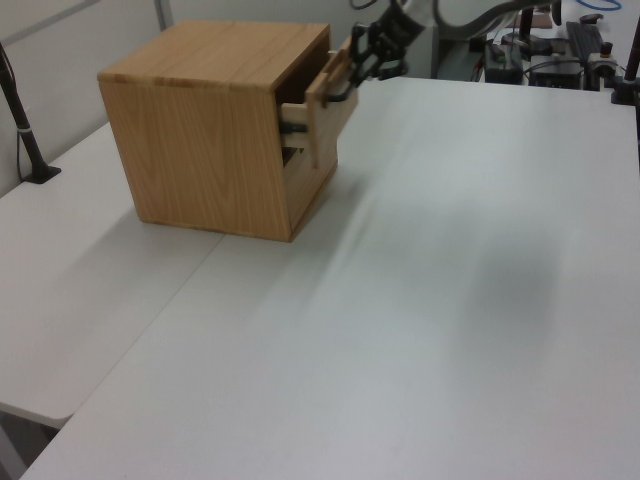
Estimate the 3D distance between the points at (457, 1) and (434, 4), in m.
0.047
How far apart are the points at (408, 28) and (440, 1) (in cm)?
14.8
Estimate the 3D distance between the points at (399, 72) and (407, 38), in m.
0.077
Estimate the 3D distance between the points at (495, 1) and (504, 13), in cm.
2.3
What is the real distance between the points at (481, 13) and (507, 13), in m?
0.037
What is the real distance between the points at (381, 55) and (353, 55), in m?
0.053
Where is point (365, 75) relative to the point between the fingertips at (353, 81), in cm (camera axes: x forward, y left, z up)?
-2.8, -2.2, 0.4
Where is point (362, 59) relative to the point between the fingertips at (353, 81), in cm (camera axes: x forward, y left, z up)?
-4.8, -1.4, 2.9
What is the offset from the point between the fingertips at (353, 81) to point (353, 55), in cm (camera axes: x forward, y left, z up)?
-4.9, 0.3, 3.6
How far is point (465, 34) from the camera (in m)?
0.932
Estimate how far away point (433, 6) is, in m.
0.947
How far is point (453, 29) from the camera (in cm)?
93.0
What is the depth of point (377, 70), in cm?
115.9
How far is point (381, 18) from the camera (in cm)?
109.5
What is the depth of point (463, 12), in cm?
90.7
